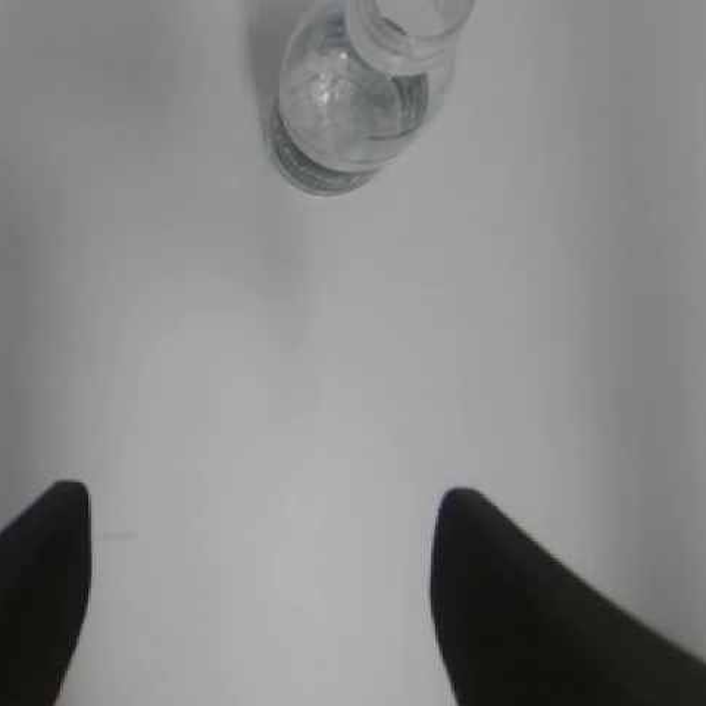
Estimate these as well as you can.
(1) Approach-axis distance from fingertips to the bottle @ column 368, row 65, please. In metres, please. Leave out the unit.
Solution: 0.158
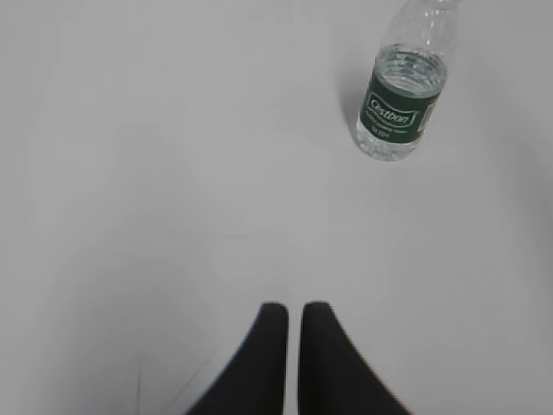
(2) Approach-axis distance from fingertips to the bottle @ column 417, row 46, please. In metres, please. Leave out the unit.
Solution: 0.301
